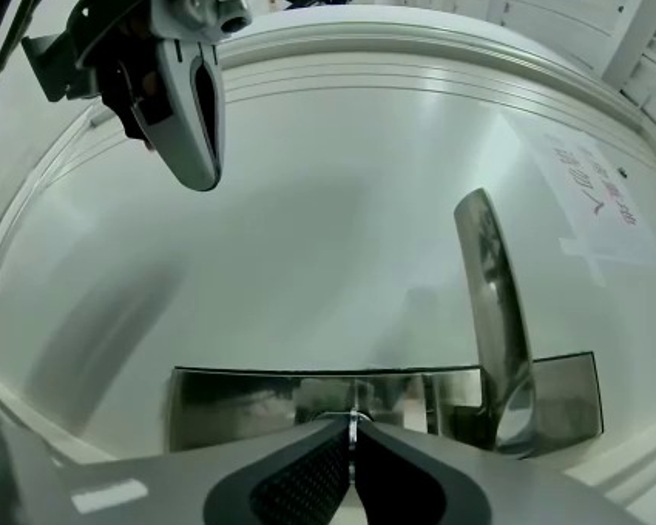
### Measured from the camera, is the handle seen at (x=493, y=318) farther than pixel (x=295, y=342)? True or false?
false

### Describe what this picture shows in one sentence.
A wrist-level view shows gripper fingers at the bottom edge near a shiny metal lever and plate on a pale panel, with another gripper at the upper left and a paper sign at the upper right.

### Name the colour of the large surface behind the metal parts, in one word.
White

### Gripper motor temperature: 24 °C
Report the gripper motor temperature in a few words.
24 °C

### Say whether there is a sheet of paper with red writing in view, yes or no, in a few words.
Yes, there is.

